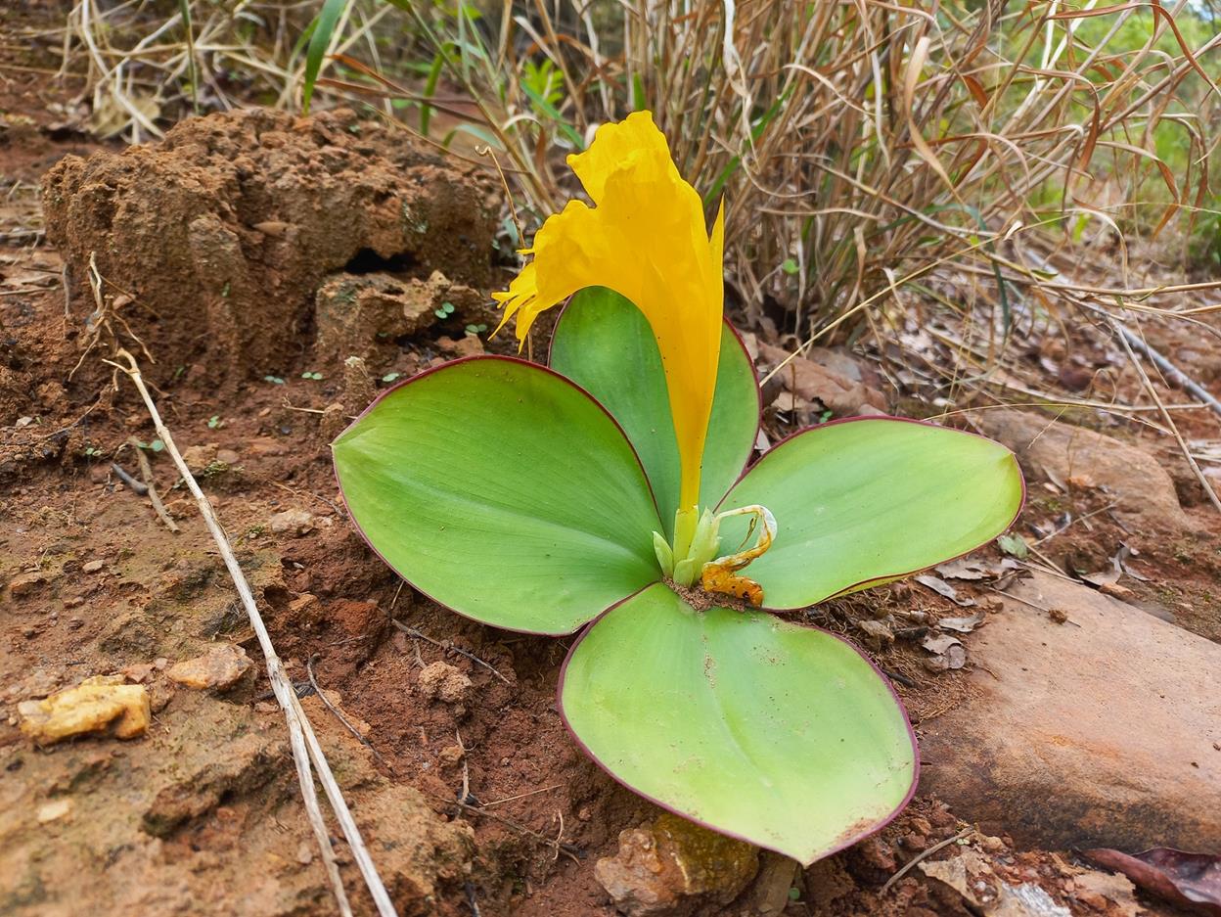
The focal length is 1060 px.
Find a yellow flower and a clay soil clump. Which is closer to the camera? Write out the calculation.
Yellow flower: pixel (640, 269), depth: about 30.5 cm
Clay soil clump: pixel (255, 231), depth: about 41.7 cm
Compare the depths: 30.5 < 41.7
Closer: yellow flower
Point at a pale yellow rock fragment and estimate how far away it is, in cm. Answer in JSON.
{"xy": [88, 710], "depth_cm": 26.7}
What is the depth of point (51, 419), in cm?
37.4
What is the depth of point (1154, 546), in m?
0.466
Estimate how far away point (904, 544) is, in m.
0.339
